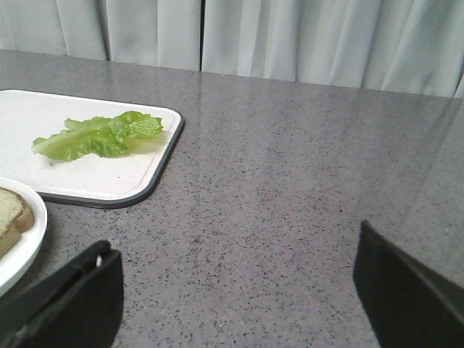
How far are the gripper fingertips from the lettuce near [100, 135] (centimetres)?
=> 38.7 cm
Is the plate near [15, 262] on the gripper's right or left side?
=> left
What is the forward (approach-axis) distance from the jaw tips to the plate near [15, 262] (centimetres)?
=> 15.3 cm
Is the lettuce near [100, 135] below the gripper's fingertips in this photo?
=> no
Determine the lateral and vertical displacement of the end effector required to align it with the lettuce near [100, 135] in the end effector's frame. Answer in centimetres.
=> left by 17.1 cm, down by 5.4 cm
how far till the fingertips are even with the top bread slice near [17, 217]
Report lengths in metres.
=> 0.189 m
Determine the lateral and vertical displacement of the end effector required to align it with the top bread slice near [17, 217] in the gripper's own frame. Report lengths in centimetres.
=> left by 19.7 cm, down by 8.7 cm
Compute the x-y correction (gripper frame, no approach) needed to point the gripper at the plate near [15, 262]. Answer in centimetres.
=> left by 18.2 cm, down by 11.0 cm
